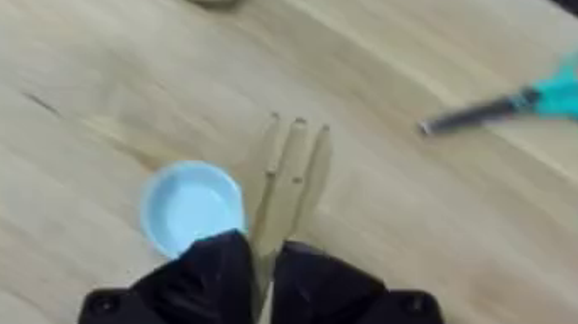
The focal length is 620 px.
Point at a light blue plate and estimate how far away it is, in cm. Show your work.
Pixel: (190, 211)
Opposite edges: (142, 223), (236, 185)
Span in the image = √((236 - 142)² + (223 - 185)²) = 101 px
True span ≈ 7.7 cm
Depth = focal length × true span / span in the image = 620 × 7.7 / 101 = 47.3 cm
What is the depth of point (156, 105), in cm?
49.4
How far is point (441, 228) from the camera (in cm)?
50.4
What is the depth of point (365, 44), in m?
0.521
